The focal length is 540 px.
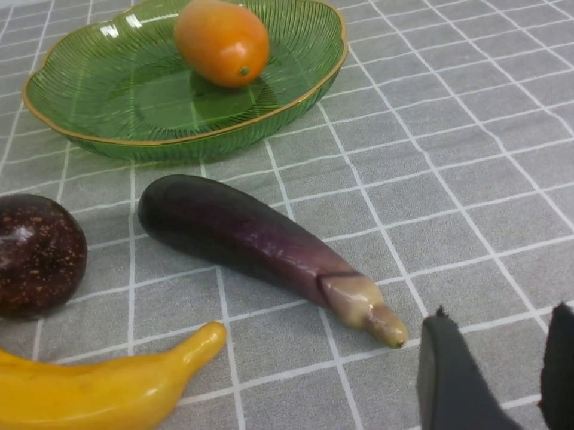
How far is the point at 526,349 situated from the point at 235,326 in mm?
135

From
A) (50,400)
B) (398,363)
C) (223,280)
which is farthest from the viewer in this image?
(223,280)

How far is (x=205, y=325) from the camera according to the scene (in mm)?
255

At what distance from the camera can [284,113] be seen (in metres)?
0.357

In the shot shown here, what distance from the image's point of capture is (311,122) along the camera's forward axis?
39.7 centimetres

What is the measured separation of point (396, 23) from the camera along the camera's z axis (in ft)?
1.650

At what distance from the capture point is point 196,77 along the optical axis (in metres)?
0.473

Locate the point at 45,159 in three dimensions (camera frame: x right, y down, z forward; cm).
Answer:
(-17.9, -4.1, 40.4)

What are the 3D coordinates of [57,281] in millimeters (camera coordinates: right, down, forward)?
(-114, 33, 269)

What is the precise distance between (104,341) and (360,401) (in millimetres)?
131

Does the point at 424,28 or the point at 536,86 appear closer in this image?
the point at 536,86

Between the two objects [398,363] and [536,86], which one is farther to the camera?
[536,86]

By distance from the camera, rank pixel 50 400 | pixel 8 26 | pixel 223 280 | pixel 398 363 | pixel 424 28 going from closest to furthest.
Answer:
1. pixel 50 400
2. pixel 398 363
3. pixel 223 280
4. pixel 424 28
5. pixel 8 26

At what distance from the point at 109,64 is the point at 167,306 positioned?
0.281 metres

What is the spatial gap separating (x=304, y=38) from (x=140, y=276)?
265 millimetres

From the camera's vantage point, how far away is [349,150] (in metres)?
0.367

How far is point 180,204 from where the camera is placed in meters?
0.290

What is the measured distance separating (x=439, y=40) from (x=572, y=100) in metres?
0.133

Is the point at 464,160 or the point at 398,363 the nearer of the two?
the point at 398,363

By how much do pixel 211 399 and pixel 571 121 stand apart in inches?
11.35

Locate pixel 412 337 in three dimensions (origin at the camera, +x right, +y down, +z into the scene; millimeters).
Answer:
(58, 57, 251)

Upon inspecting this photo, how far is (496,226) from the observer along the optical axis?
297 millimetres

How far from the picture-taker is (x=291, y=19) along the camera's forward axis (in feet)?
1.564
